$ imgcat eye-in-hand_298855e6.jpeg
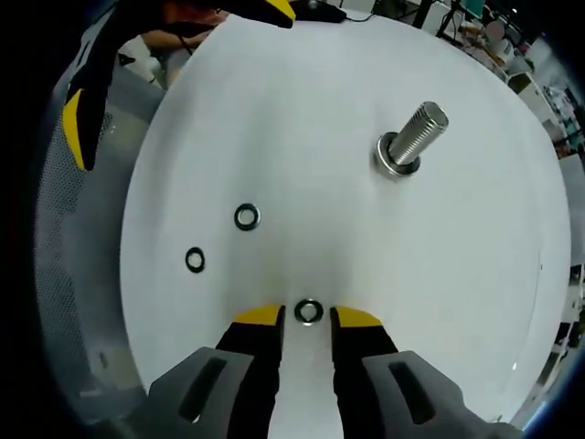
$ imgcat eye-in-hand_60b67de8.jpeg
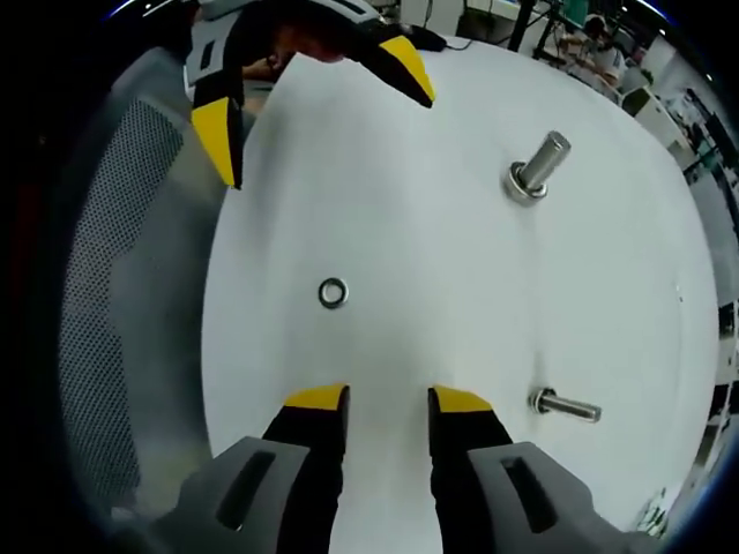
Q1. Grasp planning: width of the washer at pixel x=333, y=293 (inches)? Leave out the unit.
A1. 0.8

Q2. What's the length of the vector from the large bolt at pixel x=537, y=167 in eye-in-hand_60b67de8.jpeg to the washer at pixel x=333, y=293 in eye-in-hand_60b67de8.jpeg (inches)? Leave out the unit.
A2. 6.4

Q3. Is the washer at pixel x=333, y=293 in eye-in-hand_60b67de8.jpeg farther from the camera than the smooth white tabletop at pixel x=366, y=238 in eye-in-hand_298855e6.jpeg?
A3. yes

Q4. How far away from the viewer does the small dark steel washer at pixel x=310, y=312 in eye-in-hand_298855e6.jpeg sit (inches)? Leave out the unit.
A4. 4.8

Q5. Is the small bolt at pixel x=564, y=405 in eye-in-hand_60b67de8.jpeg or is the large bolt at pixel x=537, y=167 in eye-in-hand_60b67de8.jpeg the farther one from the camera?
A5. large bolt

